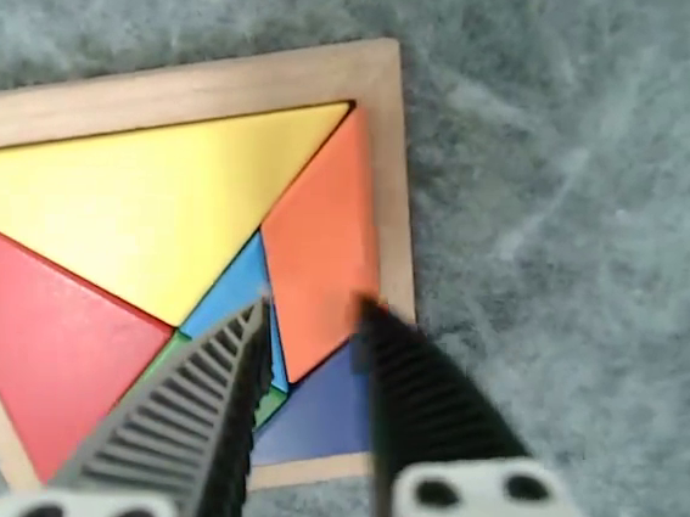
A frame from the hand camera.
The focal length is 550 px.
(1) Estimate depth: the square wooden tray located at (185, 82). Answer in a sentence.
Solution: It's roughly 11.2 cm from the lens.
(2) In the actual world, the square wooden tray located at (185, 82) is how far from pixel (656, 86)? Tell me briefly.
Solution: Roughly 9.8 cm in a straight line.
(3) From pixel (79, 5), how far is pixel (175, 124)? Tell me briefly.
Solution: Estimated: 3.2 cm.
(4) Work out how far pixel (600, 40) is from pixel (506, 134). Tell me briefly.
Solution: Roughly 2.5 cm in a straight line.
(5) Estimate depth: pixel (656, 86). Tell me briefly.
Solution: About 11.9 cm from the camera.
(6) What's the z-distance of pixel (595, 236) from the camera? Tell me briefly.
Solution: 13.7 cm, roughly.
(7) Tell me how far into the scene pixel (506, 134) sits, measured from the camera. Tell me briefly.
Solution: 12.5 cm or so.
